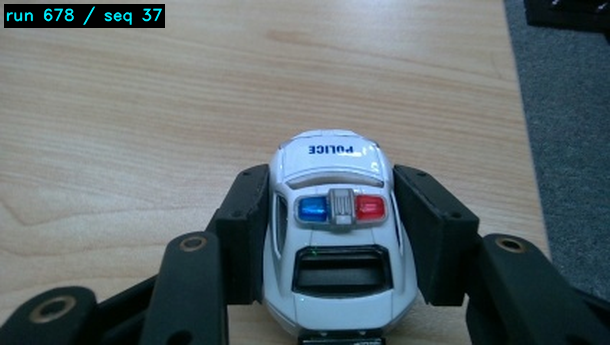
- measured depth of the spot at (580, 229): 766 mm
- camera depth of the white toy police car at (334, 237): 81 mm
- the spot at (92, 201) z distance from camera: 119 mm
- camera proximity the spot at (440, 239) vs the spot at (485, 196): The spot at (440, 239)
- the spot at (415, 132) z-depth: 130 mm
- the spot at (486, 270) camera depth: 64 mm
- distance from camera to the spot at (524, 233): 111 mm
